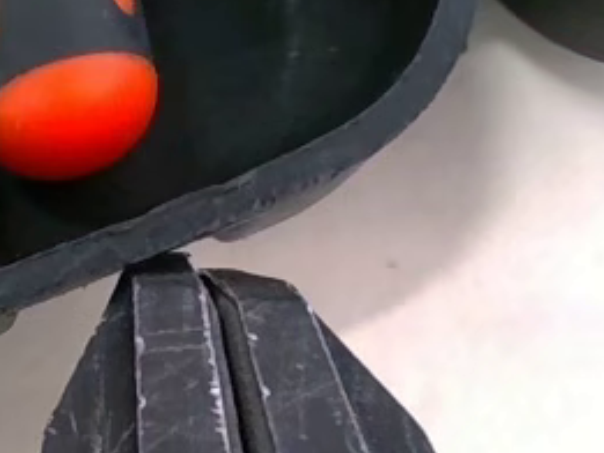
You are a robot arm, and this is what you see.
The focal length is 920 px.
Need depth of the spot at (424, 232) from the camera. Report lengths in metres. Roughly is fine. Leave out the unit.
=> 0.14
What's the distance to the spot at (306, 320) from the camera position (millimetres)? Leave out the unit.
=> 84
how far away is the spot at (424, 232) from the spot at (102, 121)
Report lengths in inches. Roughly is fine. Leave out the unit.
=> 2
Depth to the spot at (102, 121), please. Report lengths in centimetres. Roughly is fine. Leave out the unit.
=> 11
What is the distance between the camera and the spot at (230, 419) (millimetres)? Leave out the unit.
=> 68
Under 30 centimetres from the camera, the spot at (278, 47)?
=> Yes.
